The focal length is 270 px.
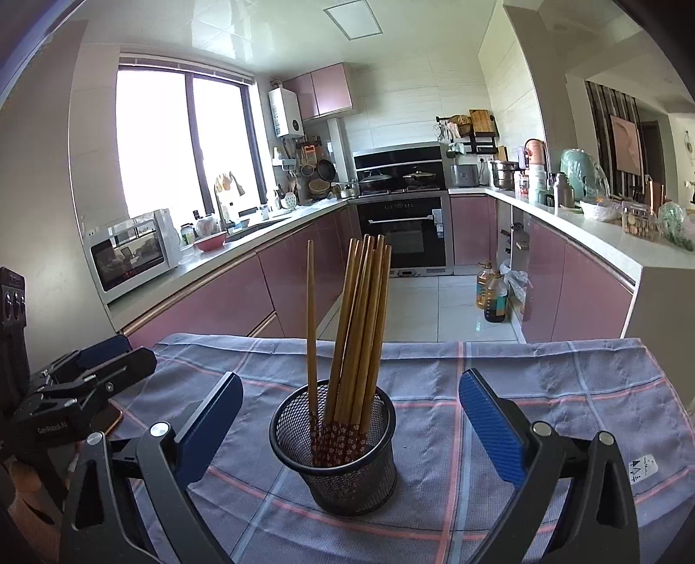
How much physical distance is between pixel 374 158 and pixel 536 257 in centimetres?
203.0

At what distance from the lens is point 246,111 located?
6.275 feet

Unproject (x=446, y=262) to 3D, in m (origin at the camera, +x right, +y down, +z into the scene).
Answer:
(0.896, -0.347, 2.326)

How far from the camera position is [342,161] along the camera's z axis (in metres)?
2.626

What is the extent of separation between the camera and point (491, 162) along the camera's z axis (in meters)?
1.687

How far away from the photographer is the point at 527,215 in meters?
1.139

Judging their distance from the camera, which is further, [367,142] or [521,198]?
[367,142]

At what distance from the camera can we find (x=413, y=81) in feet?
6.665

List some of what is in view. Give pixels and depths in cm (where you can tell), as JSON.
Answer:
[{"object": "black mesh cup", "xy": [349, 491]}, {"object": "oven", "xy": [405, 234], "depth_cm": 232.8}, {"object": "microwave", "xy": [130, 255], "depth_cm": 71.3}, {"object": "checked blue cloth", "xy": [543, 391], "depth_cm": 23.8}]

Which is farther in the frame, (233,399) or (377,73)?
(377,73)

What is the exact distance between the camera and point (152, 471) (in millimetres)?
44

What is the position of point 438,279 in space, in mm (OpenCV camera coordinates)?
(823, -195, 2351)

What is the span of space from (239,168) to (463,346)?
7.631 feet

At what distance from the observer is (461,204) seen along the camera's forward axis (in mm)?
2034

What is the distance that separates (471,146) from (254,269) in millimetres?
2420

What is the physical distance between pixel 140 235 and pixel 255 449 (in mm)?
902

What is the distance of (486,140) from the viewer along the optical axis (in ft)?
6.867

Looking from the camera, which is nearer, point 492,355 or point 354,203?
point 492,355
